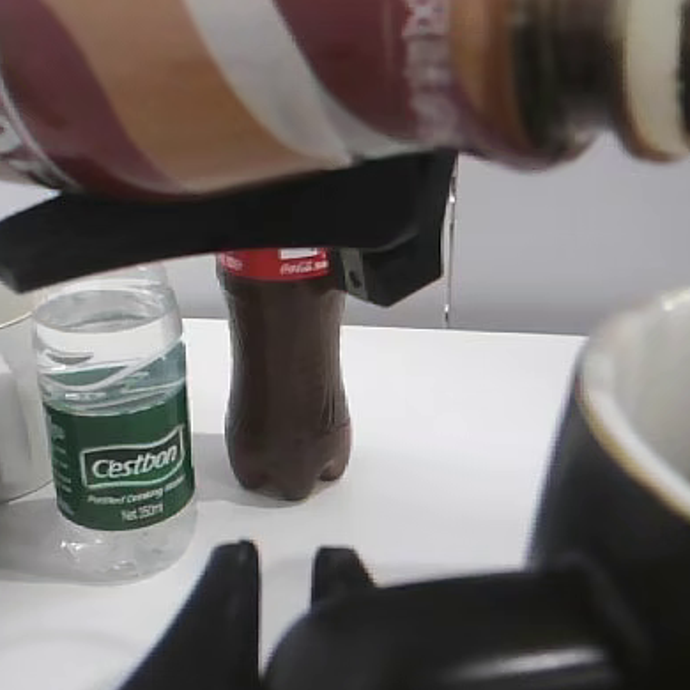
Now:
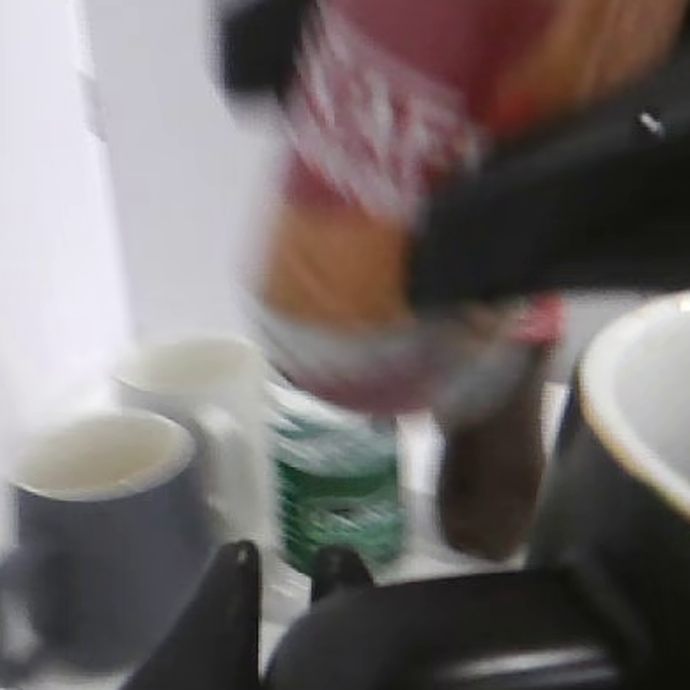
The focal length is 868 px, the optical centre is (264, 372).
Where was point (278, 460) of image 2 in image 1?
[49, 407]
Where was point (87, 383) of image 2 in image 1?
out of view
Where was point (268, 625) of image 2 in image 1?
[46, 583]
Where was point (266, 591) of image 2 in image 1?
[48, 548]
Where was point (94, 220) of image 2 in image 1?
out of view
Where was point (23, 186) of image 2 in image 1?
out of view
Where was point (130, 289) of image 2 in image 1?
out of view
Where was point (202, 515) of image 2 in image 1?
out of view
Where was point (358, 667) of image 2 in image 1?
on the gripper
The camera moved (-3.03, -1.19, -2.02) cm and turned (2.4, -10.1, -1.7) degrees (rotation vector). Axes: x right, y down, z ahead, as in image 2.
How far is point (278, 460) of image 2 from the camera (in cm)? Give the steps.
In image 1: (49, 407)
Lens distortion: small
Corrected for the turn = (49, 407) rotated by (-2.4, 10.1, 1.7) degrees = (204, 438)
Disparity in x = 204 - 278 = -74 px
Pixels from centre = 204 - 264 = -60 px
Depth = (focal length * move right - pixels from centre * move ahead) / disparity = (868 * (-3.03) - (-60) * (-2.02)) / (-74) = (-2630.04 - 121.2) / (-74) = -2751.24 / (-74) = 37.2 cm
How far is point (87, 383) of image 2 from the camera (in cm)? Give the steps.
In image 1: out of view, so can't triangulate
Depth ~ 67.7 cm
